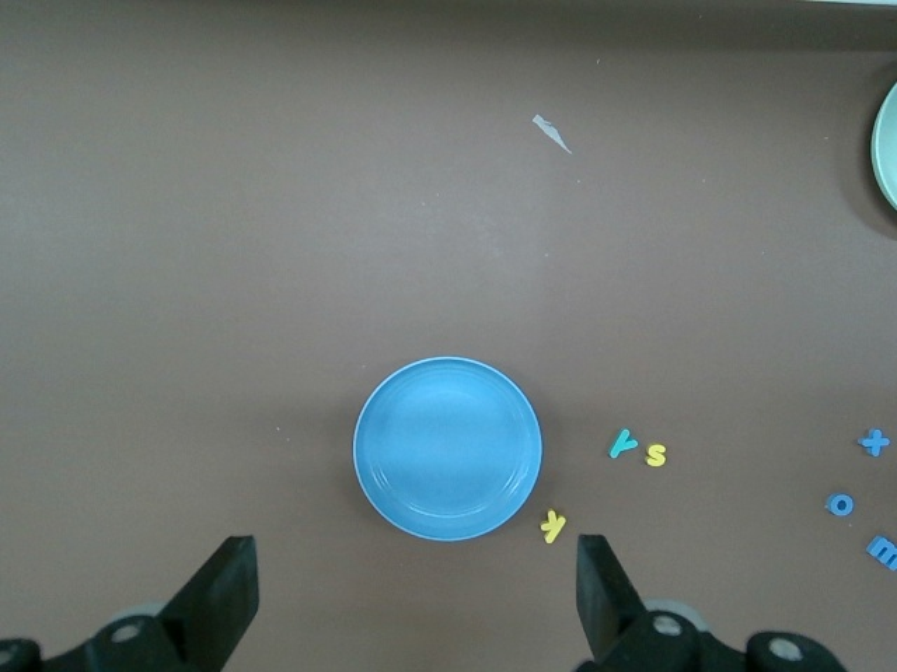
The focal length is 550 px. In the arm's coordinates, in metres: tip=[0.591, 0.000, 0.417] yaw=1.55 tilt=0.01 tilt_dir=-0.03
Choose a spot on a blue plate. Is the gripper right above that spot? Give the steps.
Blue plate: pixel (446, 430)
Going straight down, the gripper lands at: (443, 364)
Error right in the image ≈ 0.002 m
Error up in the image ≈ -0.074 m
Image right, in the arm's axes = (cos(yaw), sin(yaw)) = (cos(1.55), sin(1.55)) = (0.021, 1.000)
Image up, in the arm's axes = (-sin(yaw), cos(yaw)) = (-1.000, 0.021)
Move = error right × image right + error up × image up = 0.002 × (0.021, 1.000) + (-0.074) × (-1.000, 0.021) = (0.074, 0.000) m
New position = tip + move = (0.591, 0.000) + (0.074, 0.000) = (0.665, 0.000) m
Distance to move = √(0.074² + 0.000²) = 0.074 m
Lined up (within 0.02 m)? 0.074 ≥ 0.02, so no
